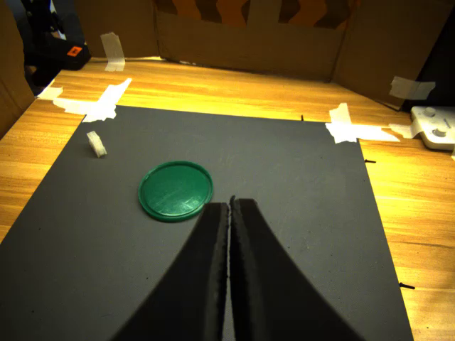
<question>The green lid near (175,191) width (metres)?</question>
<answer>about 0.073 m</answer>
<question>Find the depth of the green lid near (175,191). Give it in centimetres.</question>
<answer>about 42.8 cm</answer>
